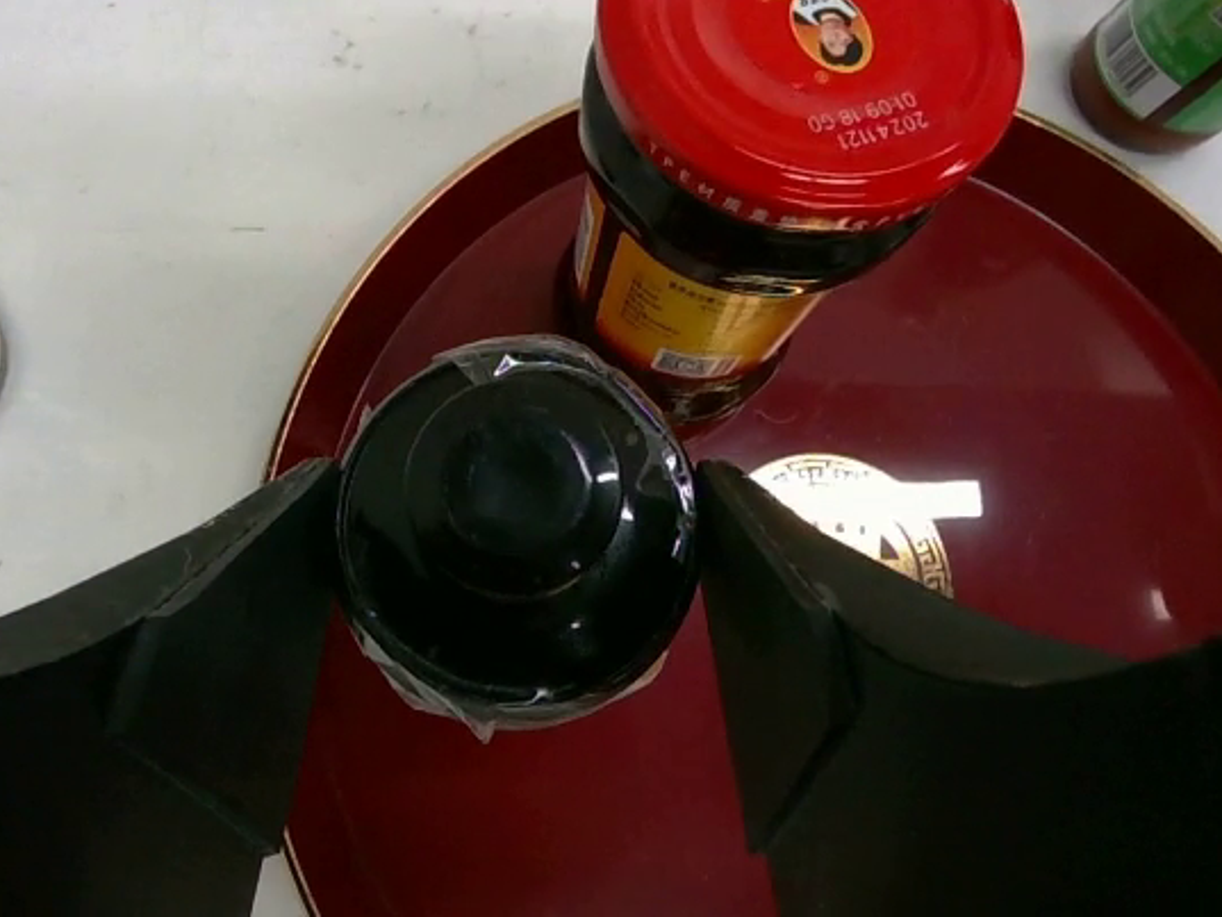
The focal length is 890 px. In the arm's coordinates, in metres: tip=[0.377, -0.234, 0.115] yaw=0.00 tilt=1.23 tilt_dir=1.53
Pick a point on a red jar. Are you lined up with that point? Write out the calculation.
Red jar: pixel (802, 42)
Spot straight below the gripper: (517, 482)
Offset right in the image: about 0.039 m
Offset up in the image: about 0.057 m
Image right, in the arm's axes = (cos(yaw), sin(yaw)) = (cos(0.00), sin(0.00)) = (1.000, 0.000)
Image up, in the arm's axes = (-sin(yaw), cos(yaw)) = (0.000, 1.000)
Move = offset right * image right + offset up * image up = 0.039 * (1.000, 0.000) + 0.057 * (0.000, 1.000) = (0.039, 0.057) m
Target = tip + move = (0.377, -0.234) + (0.039, 0.057) = (0.416, -0.177) m
Distance to move = sqrt(0.039^2 + 0.057^2) = 0.069 m
Lined up (within 0.02 m)? 0.069 >= 0.02, so no
